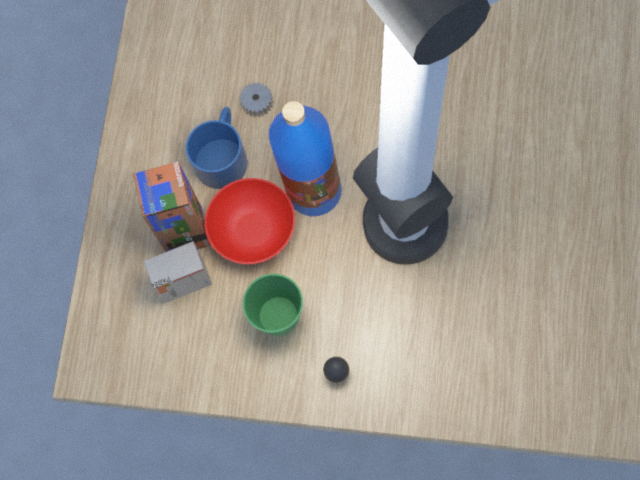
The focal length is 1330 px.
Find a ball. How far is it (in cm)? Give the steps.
Pixel: (336, 369)
Edge pixels: (336, 356), (336, 382)
Size in pixels = 382 − 356 = 26 px
Actual size ≈ 3.9 cm
Distance from the camera = focal length × actual size / size in pixels = 1330 × 3.9 / 26 = 199.5 cm
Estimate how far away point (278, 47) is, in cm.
220.8
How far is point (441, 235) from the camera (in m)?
2.043
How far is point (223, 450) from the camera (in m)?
2.849
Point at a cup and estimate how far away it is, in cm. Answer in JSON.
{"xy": [273, 304], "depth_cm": 206.4}
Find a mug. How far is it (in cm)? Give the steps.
Pixel: (217, 152)
Edge pixels: (205, 122), (227, 184)
Size in pixels = √((227 − 205)² + (184 − 122)²) = 66 px
Actual size ≈ 10.3 cm
Distance from the camera = focal length × actual size / size in pixels = 1330 × 10.3 / 66 = 207.6 cm
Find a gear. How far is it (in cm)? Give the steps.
Pixel: (258, 95)
Edge pixels: (249, 85), (263, 114)
Size in pixels = √((263 − 249)² + (114 − 85)²) = 32 px
Actual size ≈ 5.5 cm
Distance from the camera = focal length × actual size / size in pixels = 1330 × 5.5 / 32 = 228.6 cm
